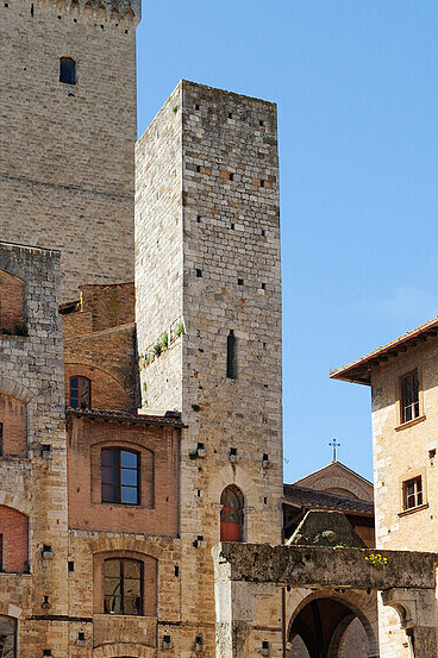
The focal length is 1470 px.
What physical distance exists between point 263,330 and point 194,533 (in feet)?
22.4

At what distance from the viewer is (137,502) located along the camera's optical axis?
1588 inches

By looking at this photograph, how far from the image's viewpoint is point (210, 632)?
3996 centimetres

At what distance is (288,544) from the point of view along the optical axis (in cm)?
1866

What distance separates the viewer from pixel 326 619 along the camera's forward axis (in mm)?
45510

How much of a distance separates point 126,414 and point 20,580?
17.9 ft

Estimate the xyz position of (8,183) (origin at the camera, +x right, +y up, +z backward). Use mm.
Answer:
(-7646, 5280, -54149)

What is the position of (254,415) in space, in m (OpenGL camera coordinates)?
(1.03, -2.55, -42.93)

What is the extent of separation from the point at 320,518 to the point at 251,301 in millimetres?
24626

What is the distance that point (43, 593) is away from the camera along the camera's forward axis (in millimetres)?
38195

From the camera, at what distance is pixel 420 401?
3622 centimetres

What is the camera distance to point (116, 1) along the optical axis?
57802 millimetres

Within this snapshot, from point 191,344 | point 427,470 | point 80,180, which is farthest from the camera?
point 80,180

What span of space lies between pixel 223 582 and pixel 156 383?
26.2 metres

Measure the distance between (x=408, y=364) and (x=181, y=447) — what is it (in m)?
7.64

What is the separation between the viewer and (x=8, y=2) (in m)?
55.9

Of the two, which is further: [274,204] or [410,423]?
[274,204]

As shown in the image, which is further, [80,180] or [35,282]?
[80,180]

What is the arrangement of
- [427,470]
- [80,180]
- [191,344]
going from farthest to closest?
[80,180]
[191,344]
[427,470]

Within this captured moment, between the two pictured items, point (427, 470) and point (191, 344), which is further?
point (191, 344)

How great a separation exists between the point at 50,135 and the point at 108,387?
44.5 feet

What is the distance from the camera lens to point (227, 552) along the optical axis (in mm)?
17837

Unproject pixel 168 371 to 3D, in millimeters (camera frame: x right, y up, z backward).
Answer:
(-1479, -1258, -43082)
